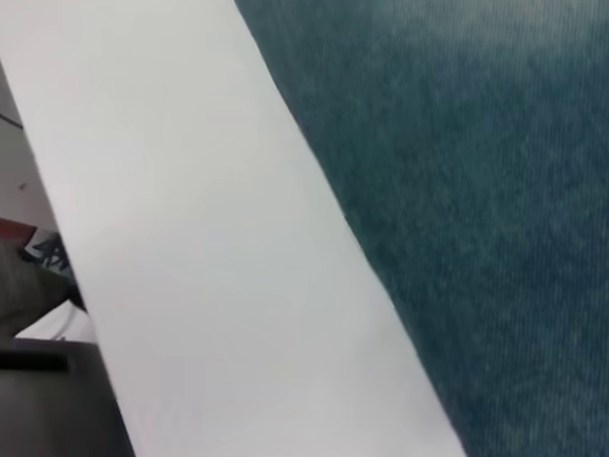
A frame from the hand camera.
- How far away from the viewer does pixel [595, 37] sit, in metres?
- 0.215 m
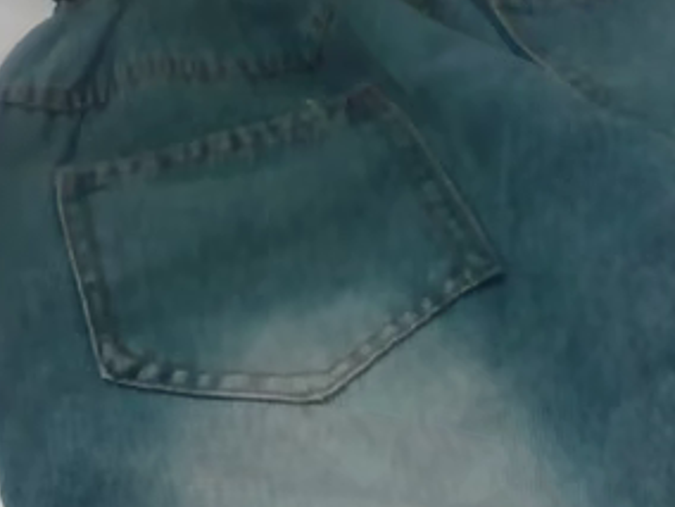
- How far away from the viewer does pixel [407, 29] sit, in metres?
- 0.507 m
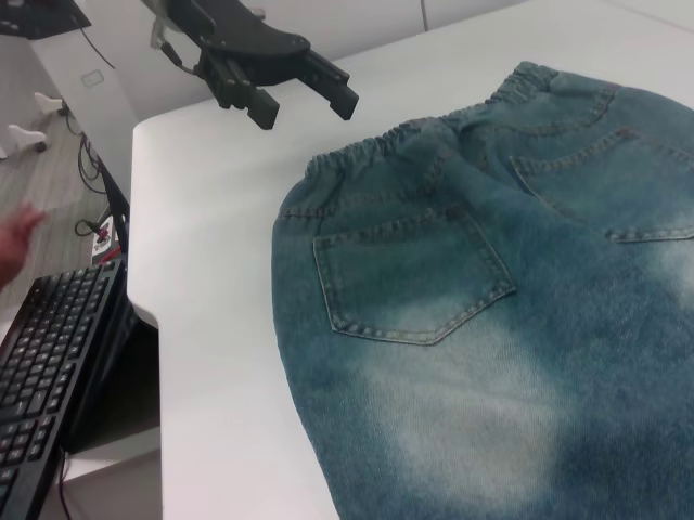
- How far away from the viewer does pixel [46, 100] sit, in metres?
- 3.153 m
